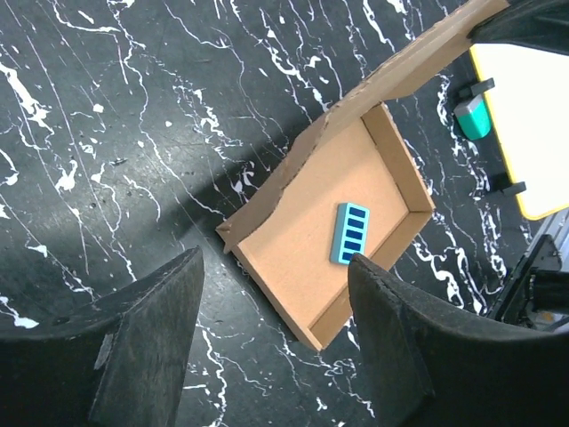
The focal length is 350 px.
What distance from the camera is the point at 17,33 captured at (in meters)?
0.222

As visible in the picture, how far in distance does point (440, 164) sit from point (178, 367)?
16.49 inches

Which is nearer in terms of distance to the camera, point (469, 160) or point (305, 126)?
point (305, 126)

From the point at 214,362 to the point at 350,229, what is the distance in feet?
0.552

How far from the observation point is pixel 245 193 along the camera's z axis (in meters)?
0.297

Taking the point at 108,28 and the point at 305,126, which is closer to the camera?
the point at 108,28

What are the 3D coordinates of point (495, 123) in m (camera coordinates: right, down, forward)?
(0.290, -0.124, 0.460)

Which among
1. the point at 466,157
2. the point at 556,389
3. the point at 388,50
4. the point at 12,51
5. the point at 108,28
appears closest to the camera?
the point at 556,389

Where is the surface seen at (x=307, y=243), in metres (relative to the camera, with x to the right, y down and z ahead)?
(0.027, 0.025, 0.321)

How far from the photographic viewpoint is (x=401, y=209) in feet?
1.269

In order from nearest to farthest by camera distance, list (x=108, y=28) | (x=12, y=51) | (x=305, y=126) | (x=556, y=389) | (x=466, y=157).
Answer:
1. (x=556, y=389)
2. (x=12, y=51)
3. (x=108, y=28)
4. (x=305, y=126)
5. (x=466, y=157)

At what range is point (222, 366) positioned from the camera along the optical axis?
279 mm

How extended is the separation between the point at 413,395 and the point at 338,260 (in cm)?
25.6

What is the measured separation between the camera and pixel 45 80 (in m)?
0.228

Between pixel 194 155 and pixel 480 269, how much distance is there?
16.14 inches

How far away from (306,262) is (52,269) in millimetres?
197

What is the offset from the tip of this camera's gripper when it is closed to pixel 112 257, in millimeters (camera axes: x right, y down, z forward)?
(-114, 10, 93)

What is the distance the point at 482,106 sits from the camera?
0.451m

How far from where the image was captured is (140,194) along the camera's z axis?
25.5 centimetres

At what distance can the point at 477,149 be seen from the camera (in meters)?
0.481

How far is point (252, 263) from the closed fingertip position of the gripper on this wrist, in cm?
12.3

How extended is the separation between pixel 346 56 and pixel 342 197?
0.152 metres

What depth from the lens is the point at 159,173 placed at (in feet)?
0.860

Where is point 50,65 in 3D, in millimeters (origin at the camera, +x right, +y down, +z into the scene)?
(-152, -100, 230)

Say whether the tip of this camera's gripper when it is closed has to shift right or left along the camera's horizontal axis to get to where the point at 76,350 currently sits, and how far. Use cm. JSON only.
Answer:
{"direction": "left", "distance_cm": 3.0}

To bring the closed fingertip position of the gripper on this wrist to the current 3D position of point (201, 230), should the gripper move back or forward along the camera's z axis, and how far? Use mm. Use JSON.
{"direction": "forward", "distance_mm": 127}

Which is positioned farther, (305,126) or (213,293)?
(305,126)
